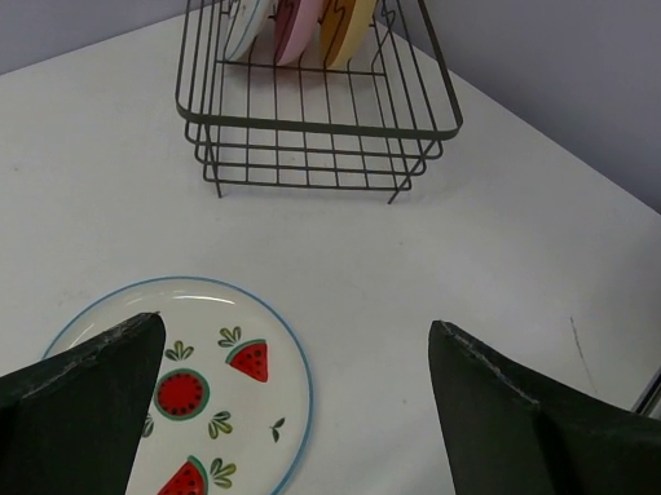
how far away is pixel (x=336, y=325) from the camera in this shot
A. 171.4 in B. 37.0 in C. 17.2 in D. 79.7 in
C
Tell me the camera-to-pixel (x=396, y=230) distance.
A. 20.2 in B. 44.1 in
A
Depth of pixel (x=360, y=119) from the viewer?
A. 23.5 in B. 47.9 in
A
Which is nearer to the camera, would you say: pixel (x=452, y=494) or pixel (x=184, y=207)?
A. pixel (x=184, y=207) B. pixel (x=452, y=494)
B
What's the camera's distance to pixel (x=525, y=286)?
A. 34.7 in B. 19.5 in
B
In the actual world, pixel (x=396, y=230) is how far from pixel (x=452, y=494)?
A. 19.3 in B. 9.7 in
B
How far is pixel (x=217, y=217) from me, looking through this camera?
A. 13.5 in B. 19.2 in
B
